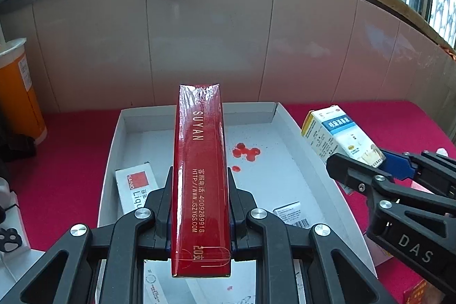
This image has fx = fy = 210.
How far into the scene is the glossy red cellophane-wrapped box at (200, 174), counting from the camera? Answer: 7.9 cm
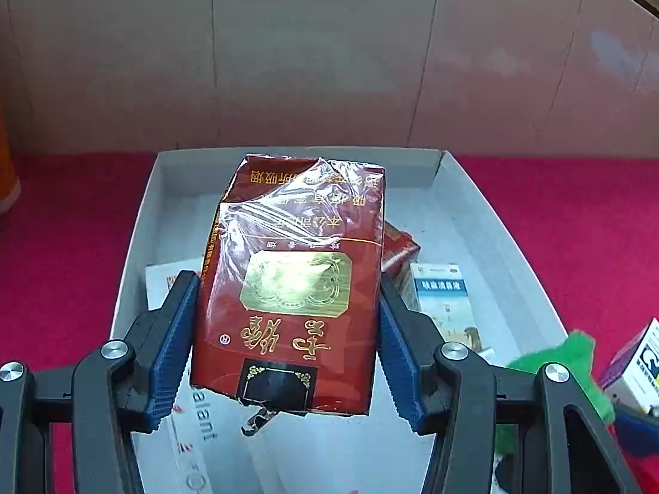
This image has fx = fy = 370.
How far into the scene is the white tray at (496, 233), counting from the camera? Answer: 24.2 cm
